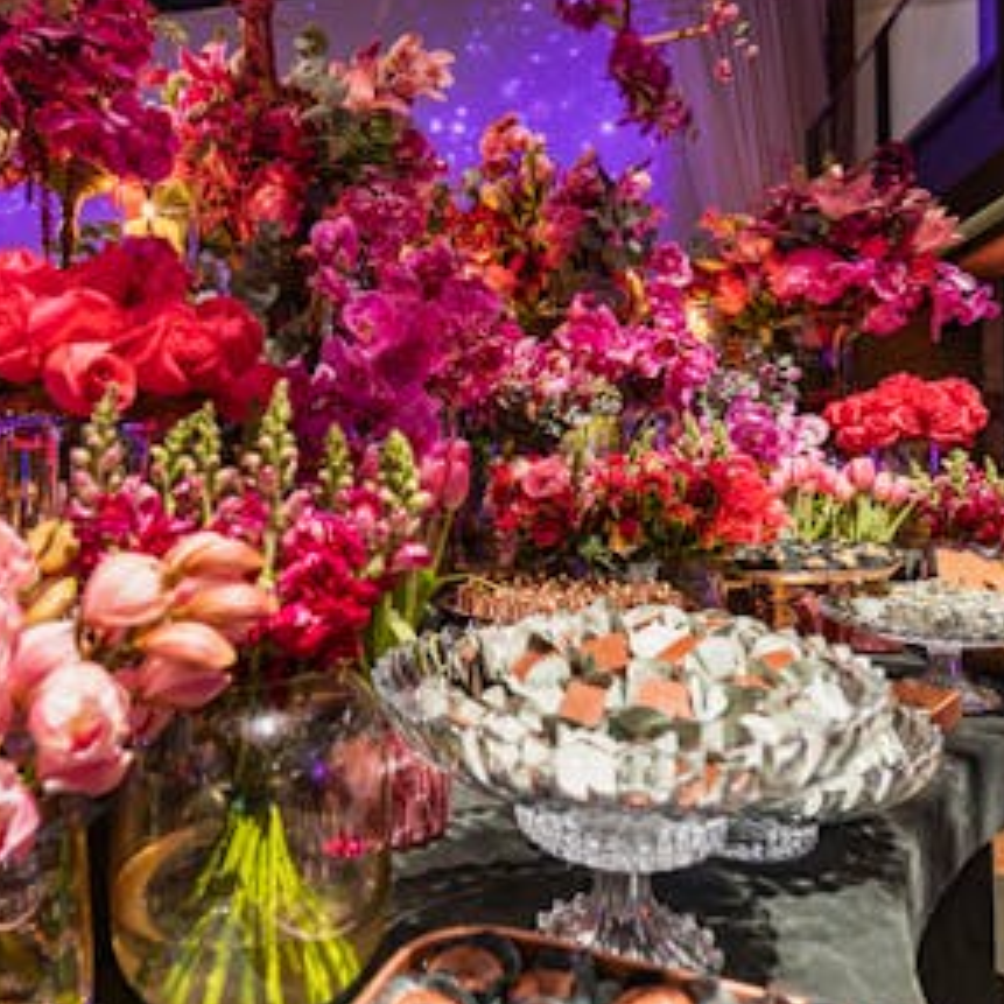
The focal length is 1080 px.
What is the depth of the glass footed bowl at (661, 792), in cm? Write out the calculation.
Endpoints: (380, 694), (894, 697)
True size ≈ 30.7 cm
Apparent size = √((894 - 380)² + (697 - 694)²) = 514 px
Depth = focal length × true size / apparent size = 1080 × 30.7 / 514 = 64.5 cm
